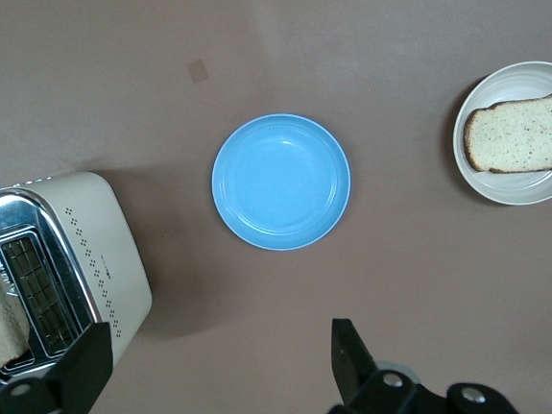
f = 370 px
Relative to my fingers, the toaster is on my left.
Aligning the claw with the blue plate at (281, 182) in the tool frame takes 2.3 in right and 1.4 in up.
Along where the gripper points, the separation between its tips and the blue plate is 15.4 in.
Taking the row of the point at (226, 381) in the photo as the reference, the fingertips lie above it.
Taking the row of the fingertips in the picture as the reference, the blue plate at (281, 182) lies above it.
